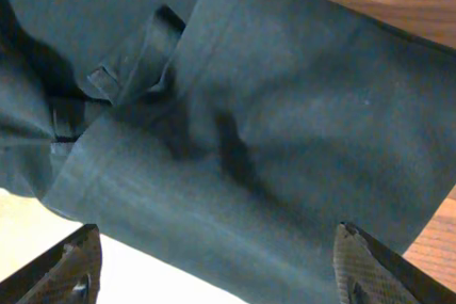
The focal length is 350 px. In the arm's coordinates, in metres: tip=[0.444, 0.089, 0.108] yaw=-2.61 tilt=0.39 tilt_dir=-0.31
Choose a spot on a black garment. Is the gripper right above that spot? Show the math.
Black garment: pixel (213, 114)
Where the gripper would land: (264, 163)
Gap right in the picture ≈ -0.029 m
Gap up in the picture ≈ 0.026 m
Picture right, in the arm's axes = (cos(yaw), sin(yaw)) = (cos(-2.61), sin(-2.61)) = (-0.862, -0.507)
Picture up, in the arm's axes = (-sin(yaw), cos(yaw)) = (0.507, -0.862)
Move = gap right × picture right + gap up × picture up = -0.029 × (-0.862, -0.507) + 0.026 × (0.507, -0.862) = (0.038, -0.008) m
Goal = tip + move = (0.444, 0.089) + (0.038, -0.008) = (0.482, 0.081) m
Length of the move = √(0.038² + (-0.008)²) = 0.039 m
Lined up (within 0.02 m)? 0.039 ≥ 0.02, so no
